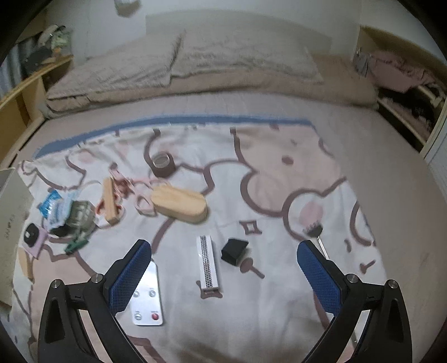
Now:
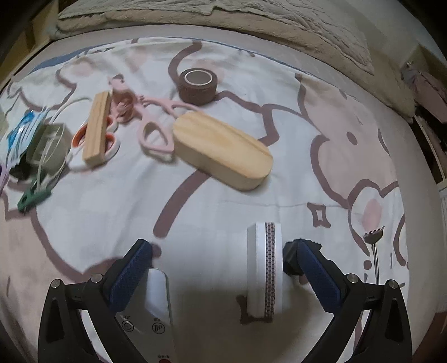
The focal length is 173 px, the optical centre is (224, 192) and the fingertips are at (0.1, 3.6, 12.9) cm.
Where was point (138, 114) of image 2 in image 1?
[132, 191]
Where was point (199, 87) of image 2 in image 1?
[162, 167]
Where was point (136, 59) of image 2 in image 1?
[122, 150]
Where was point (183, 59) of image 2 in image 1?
[152, 145]
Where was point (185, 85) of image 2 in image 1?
[155, 168]
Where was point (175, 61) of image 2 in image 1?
[146, 148]
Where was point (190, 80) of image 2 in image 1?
[157, 164]
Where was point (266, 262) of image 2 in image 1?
[203, 257]
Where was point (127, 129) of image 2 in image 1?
[127, 201]
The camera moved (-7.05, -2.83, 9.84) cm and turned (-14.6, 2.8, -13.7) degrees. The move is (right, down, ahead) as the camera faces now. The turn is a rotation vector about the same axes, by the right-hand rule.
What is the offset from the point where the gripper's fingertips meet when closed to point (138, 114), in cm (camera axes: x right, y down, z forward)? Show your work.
Same point in image 1: (132, 191)
Lens distortion: too large to triangulate
Estimated depth ≈ 13.8 cm
Right of the camera ≈ -8.3 cm
Down from the camera ≈ -7.5 cm
From the fingertips = (right, down, depth) − fingertips = (-8.3, -7.5, 13.8) − (0.1, 3.6, 12.9) = (-8.4, -11.1, 0.9) cm
If I closed now, would that point be between the fingertips? no
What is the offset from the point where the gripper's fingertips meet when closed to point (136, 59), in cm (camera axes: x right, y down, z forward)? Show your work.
Same point in image 1: (122, 150)
Lens distortion: too large to triangulate
Estimated depth ≈ 15.7 cm
Right of the camera ≈ -11.8 cm
Down from the camera ≈ -17.8 cm
From the fingertips = (right, down, depth) − fingertips = (-11.8, -17.8, 15.7) − (0.1, 3.6, 12.9) = (-11.9, -21.4, 2.8) cm
If I closed now, would that point be between the fingertips? no
